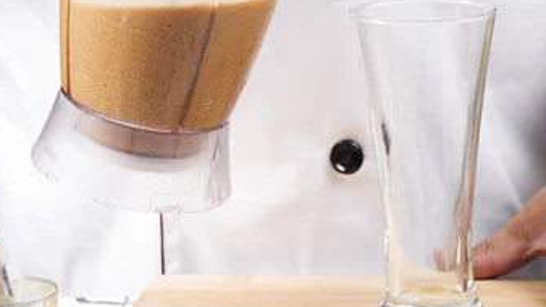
Prompt: What's the camera depth reading for the tall empty glass located at (425, 154)? Use meters. Use a full sentence.
Response: The depth of the tall empty glass located at (425, 154) is 1.094 meters.

Prompt: If I'm looking through this camera, how far away is the brown frothy liquid located at (160, 58)? Use meters. Use a full sentence.
Response: The image puts the brown frothy liquid located at (160, 58) at a depth of 1.067 meters.

